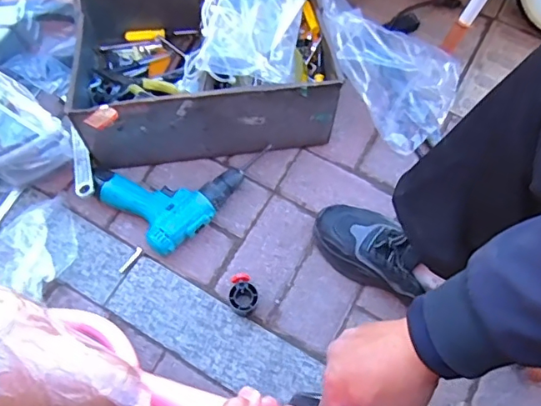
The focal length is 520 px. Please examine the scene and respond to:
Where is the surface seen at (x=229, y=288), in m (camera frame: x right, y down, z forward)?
(-0.063, 0.131, 0.800)

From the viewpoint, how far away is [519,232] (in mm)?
390

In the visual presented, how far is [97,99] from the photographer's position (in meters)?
0.858

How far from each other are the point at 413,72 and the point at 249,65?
0.313m

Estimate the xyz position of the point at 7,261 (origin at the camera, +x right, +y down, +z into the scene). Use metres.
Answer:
(-0.404, 0.089, 0.779)

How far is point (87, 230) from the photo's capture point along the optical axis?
2.696 ft

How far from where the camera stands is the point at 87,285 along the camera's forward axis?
2.579 feet

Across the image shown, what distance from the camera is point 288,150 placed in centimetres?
89.9

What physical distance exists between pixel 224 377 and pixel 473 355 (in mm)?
437

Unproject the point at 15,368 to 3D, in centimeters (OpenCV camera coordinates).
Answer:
(-21.3, 13.9, 42.7)

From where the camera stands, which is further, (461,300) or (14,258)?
(14,258)

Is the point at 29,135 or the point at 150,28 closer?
the point at 29,135

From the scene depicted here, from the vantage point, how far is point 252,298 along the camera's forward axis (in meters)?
0.765

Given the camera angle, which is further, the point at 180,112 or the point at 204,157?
the point at 204,157

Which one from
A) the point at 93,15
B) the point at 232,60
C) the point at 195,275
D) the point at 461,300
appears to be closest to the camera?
the point at 461,300

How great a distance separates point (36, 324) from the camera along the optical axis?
452mm

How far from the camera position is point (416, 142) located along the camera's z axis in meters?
0.895

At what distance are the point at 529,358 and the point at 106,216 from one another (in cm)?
64.7

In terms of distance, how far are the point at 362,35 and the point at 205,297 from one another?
48.9 centimetres

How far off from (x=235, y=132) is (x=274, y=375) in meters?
0.370

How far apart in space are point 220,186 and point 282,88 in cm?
18.4

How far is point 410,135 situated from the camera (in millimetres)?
898

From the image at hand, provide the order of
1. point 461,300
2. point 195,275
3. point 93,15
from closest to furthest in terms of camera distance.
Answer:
point 461,300 < point 195,275 < point 93,15
